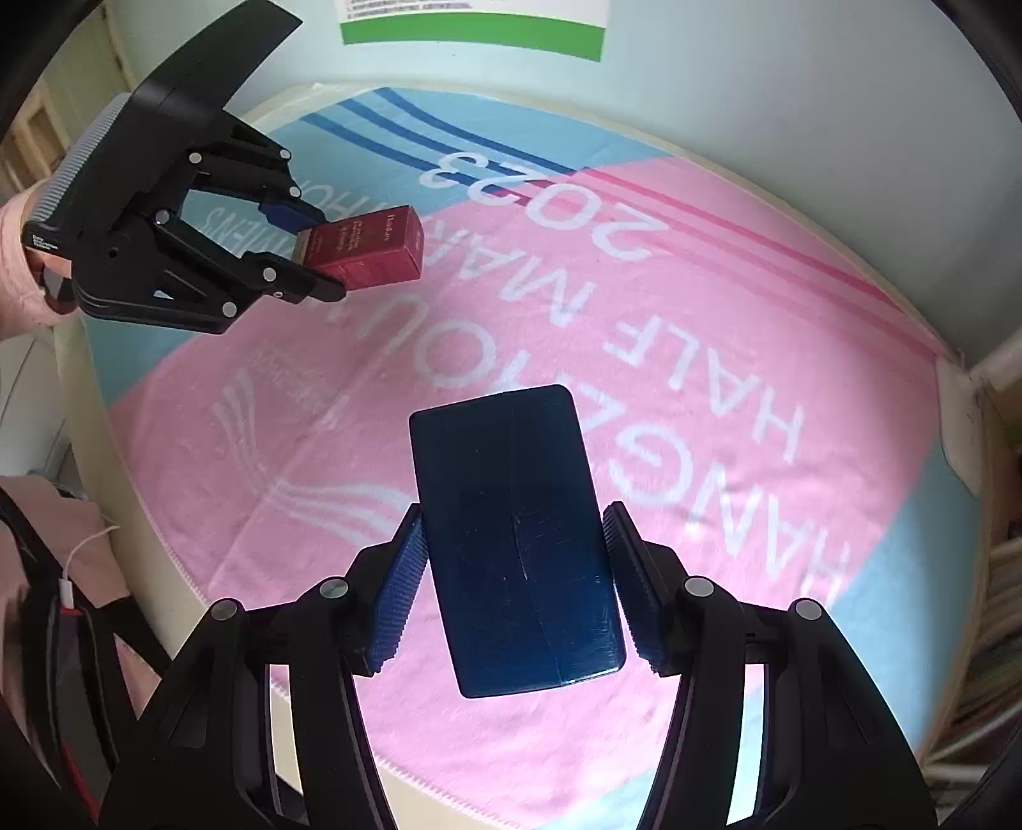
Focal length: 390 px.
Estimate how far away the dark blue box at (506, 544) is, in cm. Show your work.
Real size: about 4.8 cm
Edges: (428, 560), (602, 526)
Apparent size = sqrt((602 - 428)^2 + (560 - 526)^2) = 177 px
Depth = focal length * real size / apparent size = 390 * 4.8 / 177 = 10.6 cm
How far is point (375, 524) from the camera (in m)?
0.192
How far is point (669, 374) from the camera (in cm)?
22.8
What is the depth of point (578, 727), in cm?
15.1
